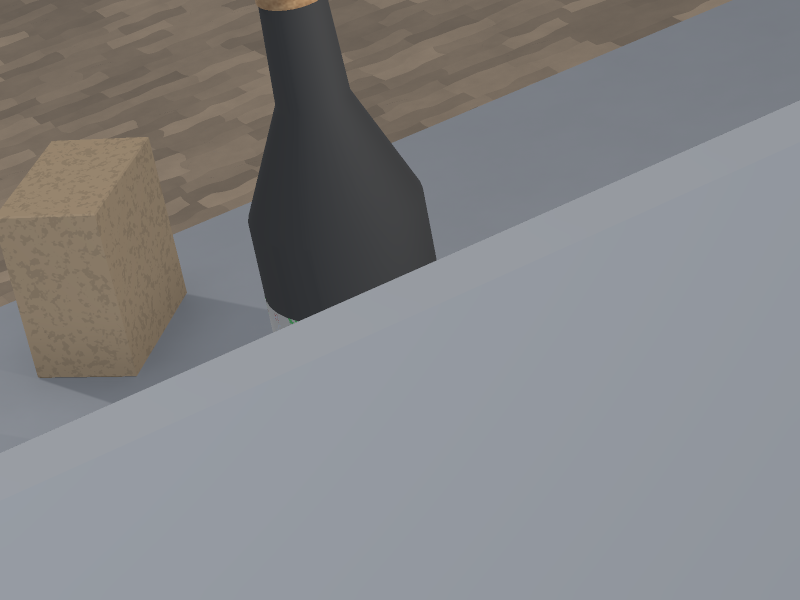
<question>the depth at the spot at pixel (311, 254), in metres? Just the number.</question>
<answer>1.09</answer>
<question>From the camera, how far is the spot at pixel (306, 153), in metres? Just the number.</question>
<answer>1.08</answer>
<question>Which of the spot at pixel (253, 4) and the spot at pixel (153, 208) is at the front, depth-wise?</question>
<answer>spot at pixel (153, 208)</answer>
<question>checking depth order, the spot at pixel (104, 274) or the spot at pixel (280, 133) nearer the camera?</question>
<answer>spot at pixel (280, 133)</answer>
